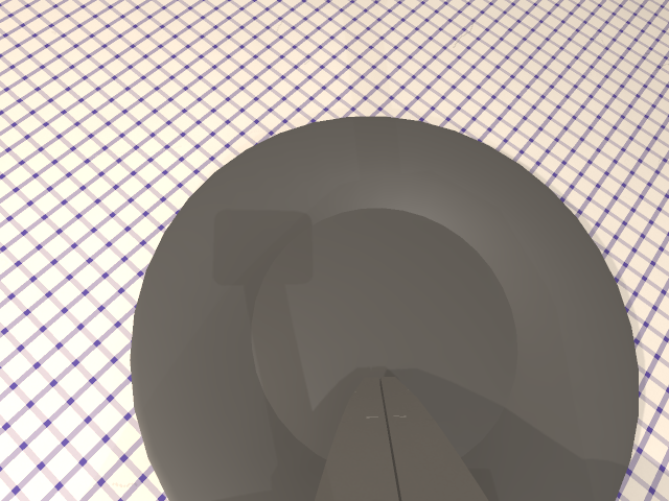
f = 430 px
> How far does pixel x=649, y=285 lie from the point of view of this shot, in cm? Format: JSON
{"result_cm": 20.7}
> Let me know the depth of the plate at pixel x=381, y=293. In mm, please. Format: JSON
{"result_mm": 191}
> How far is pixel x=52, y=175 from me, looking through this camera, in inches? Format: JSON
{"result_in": 8.0}
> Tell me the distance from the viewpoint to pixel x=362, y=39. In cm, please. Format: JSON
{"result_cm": 25.1}
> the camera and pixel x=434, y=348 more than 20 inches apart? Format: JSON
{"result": false}
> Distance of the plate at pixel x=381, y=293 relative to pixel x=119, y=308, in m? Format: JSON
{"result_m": 0.112}
